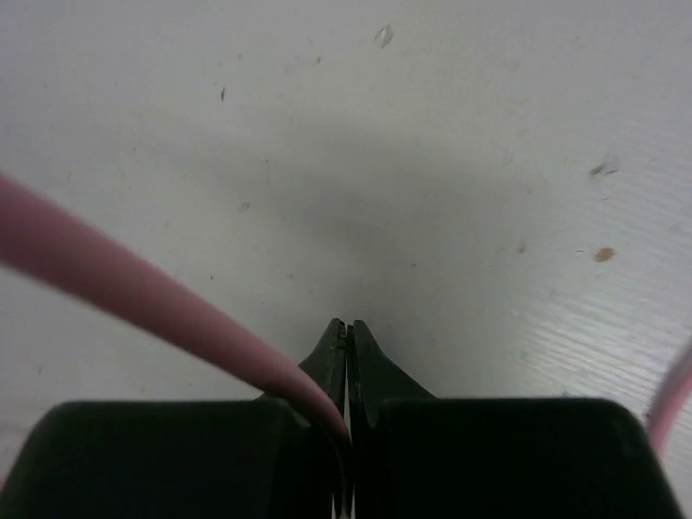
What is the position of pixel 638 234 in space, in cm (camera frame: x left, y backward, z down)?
(-8.8, -12.9, -0.9)

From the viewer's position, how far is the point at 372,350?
0.362 ft

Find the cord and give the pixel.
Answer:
(130, 287)

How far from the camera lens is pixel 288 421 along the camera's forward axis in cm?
3.8

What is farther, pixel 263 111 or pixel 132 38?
pixel 132 38

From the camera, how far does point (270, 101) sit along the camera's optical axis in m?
0.170

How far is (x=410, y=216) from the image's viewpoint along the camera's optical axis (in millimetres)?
150

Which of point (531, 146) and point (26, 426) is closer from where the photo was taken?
point (531, 146)

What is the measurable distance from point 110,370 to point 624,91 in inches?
8.80

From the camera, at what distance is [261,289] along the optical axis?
0.166m

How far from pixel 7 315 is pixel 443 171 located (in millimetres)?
217

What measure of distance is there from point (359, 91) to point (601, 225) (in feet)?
0.314

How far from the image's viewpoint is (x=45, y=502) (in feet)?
0.097

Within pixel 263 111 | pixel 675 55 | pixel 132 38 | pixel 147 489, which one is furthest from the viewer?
pixel 132 38

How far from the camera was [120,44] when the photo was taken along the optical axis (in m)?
0.195

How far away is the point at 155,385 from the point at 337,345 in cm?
10.5

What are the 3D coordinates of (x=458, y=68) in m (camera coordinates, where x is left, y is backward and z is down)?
(-0.038, -0.148, -0.068)

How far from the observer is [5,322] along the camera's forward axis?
20.6 cm
